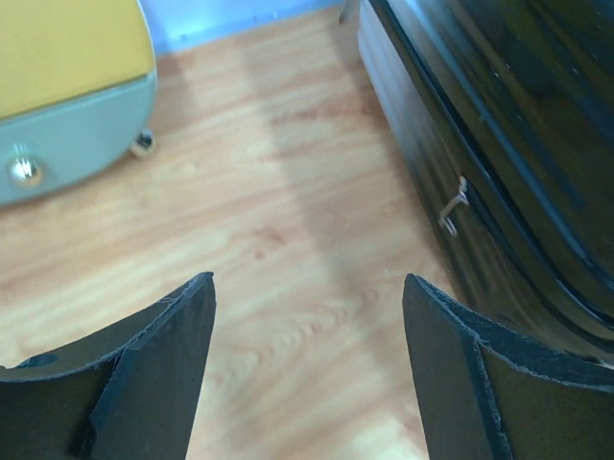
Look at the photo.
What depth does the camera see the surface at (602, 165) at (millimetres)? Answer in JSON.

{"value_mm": 159}

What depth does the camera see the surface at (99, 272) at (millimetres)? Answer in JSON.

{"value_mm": 325}

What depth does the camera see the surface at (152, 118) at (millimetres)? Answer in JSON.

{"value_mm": 394}

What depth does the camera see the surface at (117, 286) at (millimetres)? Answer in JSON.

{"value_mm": 321}

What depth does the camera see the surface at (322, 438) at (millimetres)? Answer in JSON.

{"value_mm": 276}

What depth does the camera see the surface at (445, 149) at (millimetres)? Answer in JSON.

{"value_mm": 237}

